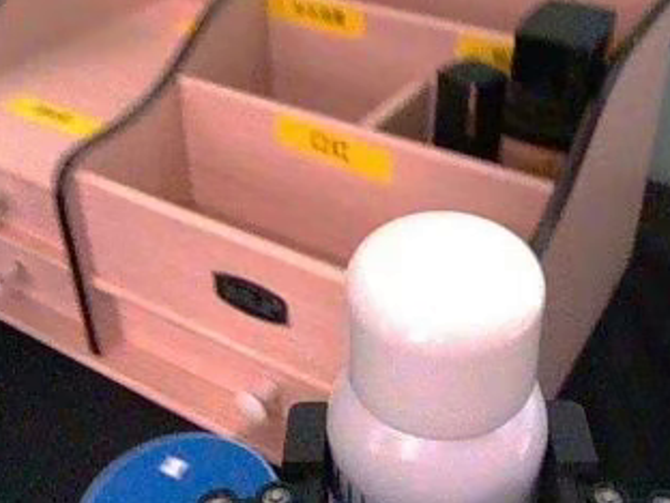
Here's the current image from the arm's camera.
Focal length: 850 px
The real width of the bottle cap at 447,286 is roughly 3.0 centimeters.
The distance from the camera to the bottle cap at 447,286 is 13.4 centimeters.
